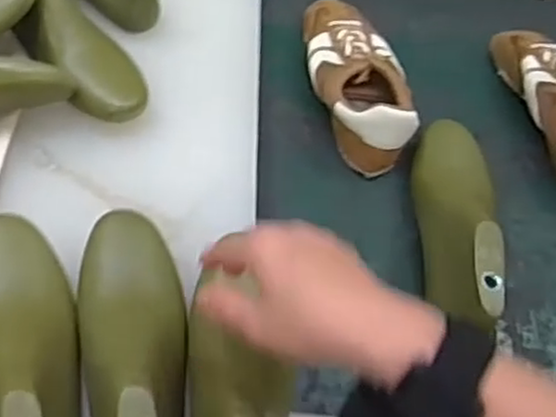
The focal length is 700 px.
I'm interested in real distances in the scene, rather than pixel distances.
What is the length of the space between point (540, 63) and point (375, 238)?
0.28 meters

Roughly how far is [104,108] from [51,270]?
6.33 inches

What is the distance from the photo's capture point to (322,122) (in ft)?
2.44

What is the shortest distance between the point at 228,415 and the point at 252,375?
0.04m

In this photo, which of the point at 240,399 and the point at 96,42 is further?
the point at 96,42

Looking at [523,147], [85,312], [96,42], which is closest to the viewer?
[85,312]

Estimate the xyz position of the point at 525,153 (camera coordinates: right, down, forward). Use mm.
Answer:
(251, -60, 767)

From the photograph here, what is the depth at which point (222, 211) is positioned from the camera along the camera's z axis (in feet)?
2.01

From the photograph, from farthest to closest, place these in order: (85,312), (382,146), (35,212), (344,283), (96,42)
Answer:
(382,146) > (96,42) > (35,212) > (85,312) > (344,283)

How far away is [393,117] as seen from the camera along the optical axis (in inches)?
26.78

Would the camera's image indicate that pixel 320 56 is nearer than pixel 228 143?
No

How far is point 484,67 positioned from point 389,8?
0.421 ft

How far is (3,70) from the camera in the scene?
576mm

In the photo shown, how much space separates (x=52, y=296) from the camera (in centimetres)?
51.5

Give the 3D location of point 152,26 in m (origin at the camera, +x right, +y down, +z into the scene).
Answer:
(-0.129, -0.187, 0.695)

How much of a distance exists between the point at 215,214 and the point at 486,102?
1.188 ft

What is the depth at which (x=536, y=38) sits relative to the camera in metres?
0.83

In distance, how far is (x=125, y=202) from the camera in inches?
23.45

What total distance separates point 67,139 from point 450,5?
517 mm

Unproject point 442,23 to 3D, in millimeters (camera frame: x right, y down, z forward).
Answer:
(196, -224, 862)

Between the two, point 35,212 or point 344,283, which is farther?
point 35,212

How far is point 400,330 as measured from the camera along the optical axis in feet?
1.13

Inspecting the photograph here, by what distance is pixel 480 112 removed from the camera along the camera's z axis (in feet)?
2.61
